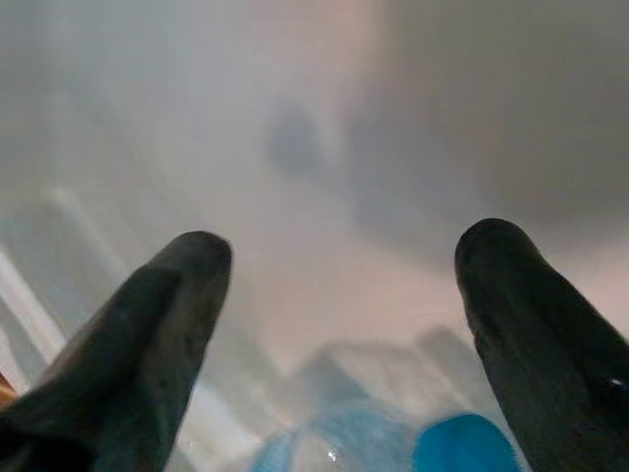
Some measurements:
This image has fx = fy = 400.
Q1. In three-dimensional space, how far apart are the spot at (527, 321) and the spot at (155, 272) (centimeters)? Leave out the unit.
A1. 6.6

Q2. Which has the lower depth value, the spot at (578, 306) or the spot at (477, 331)?
A2. spot at (578, 306)

Q3. Need depth of the spot at (527, 321) from the camera. Use centimeters. Leave out the unit.
A3. 6.9

Q4. Measure the spot at (204, 265) to the spot at (586, 302), straight line. Use centimeters. Leave out the unit.
A4. 7.1

Q5. distance camera the spot at (501, 226)
Use centimeters. Leave out the unit.
A5. 8.9

Q6. How far off is the spot at (501, 226) from the spot at (578, 306) (centimeters)? Leave out the unit.
A6. 2.9

Q7. What depth does the camera see the spot at (204, 265) at (centimeters)? Leave out the unit.
A7. 8.5

